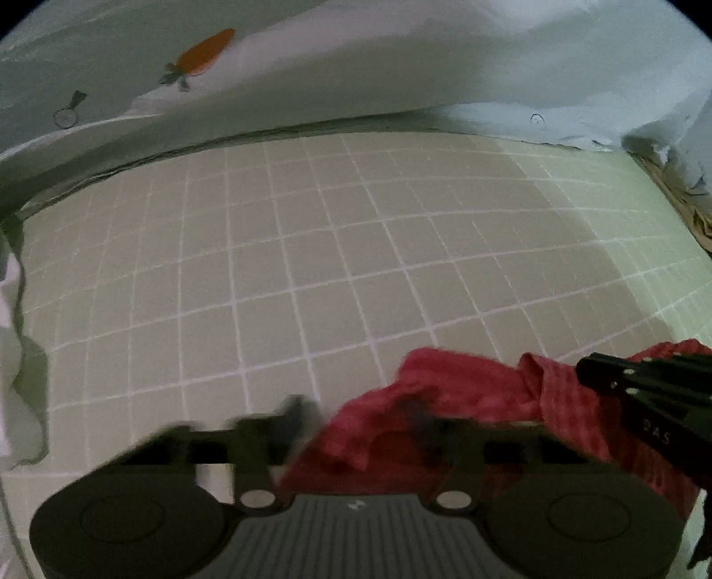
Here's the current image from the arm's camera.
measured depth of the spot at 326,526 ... 0.05 m
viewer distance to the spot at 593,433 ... 0.16 m
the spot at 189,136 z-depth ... 0.26 m
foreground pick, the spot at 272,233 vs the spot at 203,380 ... The spot at 203,380
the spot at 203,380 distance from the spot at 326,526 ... 0.15 m
